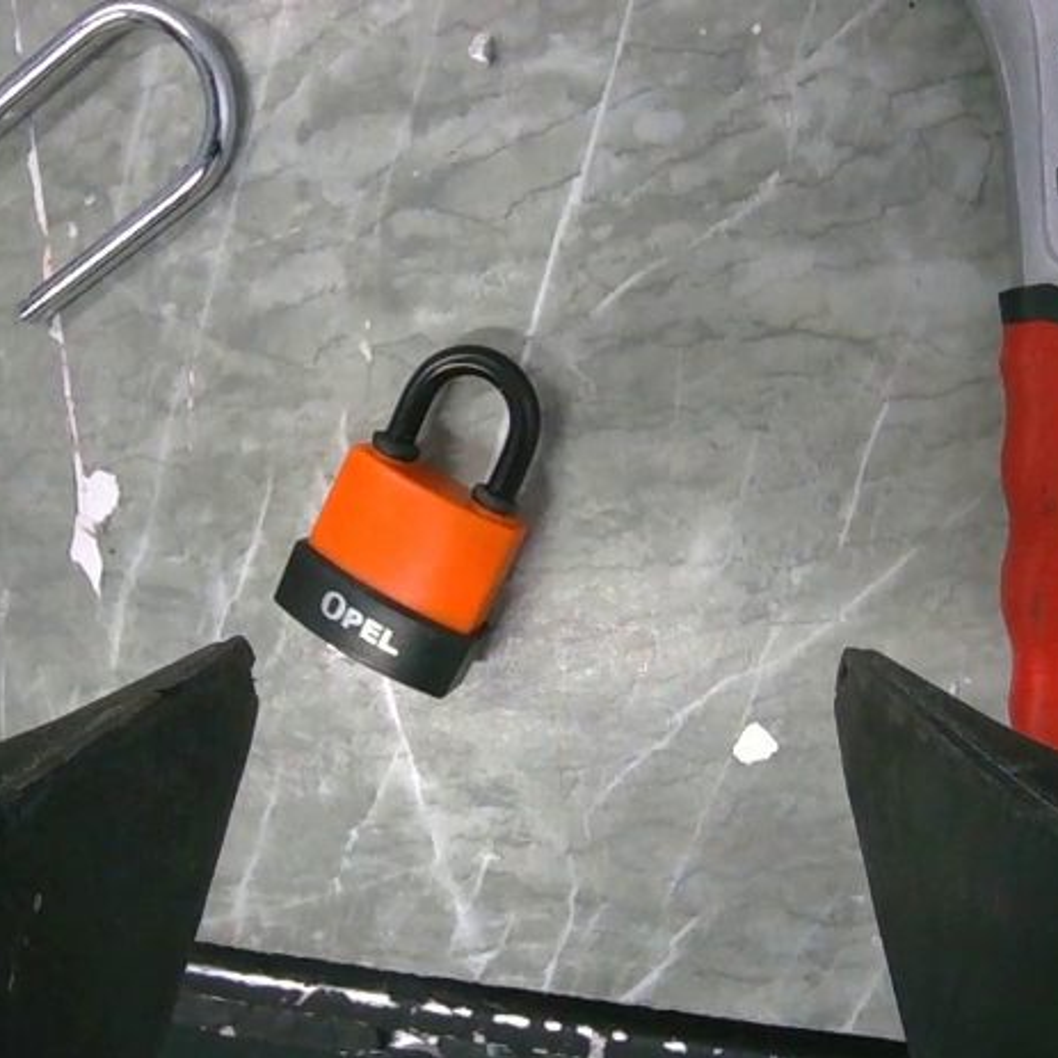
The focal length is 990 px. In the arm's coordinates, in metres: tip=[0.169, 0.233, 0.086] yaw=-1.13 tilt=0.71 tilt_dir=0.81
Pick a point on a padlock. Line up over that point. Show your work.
Padlock: at (401, 560)
Spot straight below the gripper: (655, 558)
Offset right in the image ≈ -0.049 m
Offset up in the image ≈ 0.002 m
Image right, in the arm's axes = (cos(yaw), sin(yaw)) = (cos(-1.13), sin(-1.13)) = (0.427, -0.904)
Image up, in the arm's axes = (-sin(yaw), cos(yaw)) = (0.904, 0.427)
Move = offset right * image right + offset up * image up = -0.049 * (0.427, -0.904) + 0.002 * (0.904, 0.427) = (-0.019, 0.045) m
New position = tip + move = (0.169, 0.233) + (-0.019, 0.045) = (0.150, 0.278) m
Length of the move = sqrt((-0.019)^2 + 0.045^2) = 0.049 m
Lined up already (within 0.02 m)? 0.049 >= 0.02, so no
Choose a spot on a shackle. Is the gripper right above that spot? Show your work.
Shackle: at (220, 135)
Spot straight below the gripper: (655, 558)
Offset right in the image ≈ -0.097 m
Offset up in the image ≈ 0.092 m
Image right, in the arm's axes = (cos(yaw), sin(yaw)) = (cos(-1.13), sin(-1.13)) = (0.427, -0.904)
Image up, in the arm's axes = (-sin(yaw), cos(yaw)) = (0.904, 0.427)
Move = offset right * image right + offset up * image up = -0.097 * (0.427, -0.904) + 0.092 * (0.904, 0.427) = (0.042, 0.127) m
New position = tip + move = (0.169, 0.233) + (0.042, 0.127) = (0.211, 0.360) m
Length of the move = sqrt(0.042^2 + 0.127^2) = 0.134 m
Lined up (within 0.02 m)? 0.134 >= 0.02, so no
